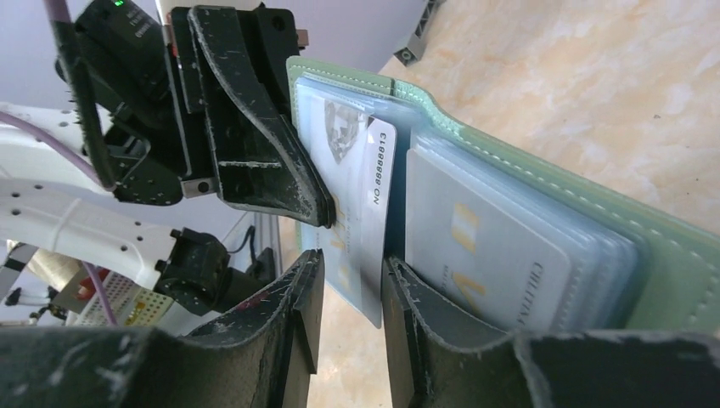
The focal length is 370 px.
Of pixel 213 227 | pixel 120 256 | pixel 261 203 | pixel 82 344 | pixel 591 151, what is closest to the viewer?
pixel 82 344

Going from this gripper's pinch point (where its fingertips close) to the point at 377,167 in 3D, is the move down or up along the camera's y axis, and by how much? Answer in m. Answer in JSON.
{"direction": "up", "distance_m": 0.033}

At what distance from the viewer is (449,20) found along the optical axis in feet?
1.766

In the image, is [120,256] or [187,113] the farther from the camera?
[120,256]

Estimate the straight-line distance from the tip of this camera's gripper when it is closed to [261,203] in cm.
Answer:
6.2

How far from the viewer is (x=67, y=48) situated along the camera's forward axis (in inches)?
6.44

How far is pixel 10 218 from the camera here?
0.366 metres

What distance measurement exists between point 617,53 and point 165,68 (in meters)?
0.342

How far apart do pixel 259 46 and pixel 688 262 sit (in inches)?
7.48

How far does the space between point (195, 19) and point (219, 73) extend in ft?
0.098

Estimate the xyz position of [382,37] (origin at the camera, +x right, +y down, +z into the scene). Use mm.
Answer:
(40, -303, 657)

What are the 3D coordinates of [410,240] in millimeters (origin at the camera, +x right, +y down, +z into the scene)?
(17, 11, 121)

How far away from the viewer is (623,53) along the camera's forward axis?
287mm

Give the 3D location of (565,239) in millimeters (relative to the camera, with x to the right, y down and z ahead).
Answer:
(43, 7, 76)

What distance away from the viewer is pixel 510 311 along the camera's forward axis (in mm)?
92

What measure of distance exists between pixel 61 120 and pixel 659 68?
0.458 m

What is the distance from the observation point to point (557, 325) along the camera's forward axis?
0.082 m

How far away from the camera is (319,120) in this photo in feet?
0.477

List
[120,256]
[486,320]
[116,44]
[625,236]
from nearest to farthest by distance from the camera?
[625,236], [486,320], [116,44], [120,256]

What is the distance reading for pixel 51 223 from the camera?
0.381 meters

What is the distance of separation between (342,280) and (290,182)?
0.049 m

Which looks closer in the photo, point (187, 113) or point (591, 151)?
point (187, 113)

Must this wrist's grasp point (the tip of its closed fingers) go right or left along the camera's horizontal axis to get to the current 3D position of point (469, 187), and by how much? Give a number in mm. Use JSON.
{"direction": "right", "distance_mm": 32}

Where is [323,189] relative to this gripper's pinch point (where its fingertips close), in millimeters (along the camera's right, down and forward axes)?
(-11, -28, 1)

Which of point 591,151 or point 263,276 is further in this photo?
point 263,276

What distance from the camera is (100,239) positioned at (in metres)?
0.403

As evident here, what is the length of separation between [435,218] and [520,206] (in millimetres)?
29
